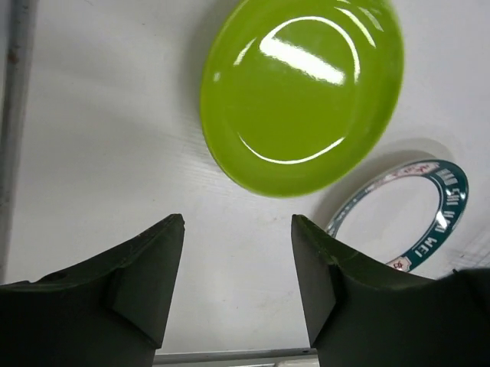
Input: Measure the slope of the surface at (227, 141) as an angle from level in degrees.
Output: ~22°
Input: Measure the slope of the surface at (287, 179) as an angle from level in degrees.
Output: ~36°
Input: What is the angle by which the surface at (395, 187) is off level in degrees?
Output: ~7°
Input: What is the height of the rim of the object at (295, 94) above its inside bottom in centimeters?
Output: ~1.3 cm
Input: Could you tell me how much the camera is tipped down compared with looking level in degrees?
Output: ~54°
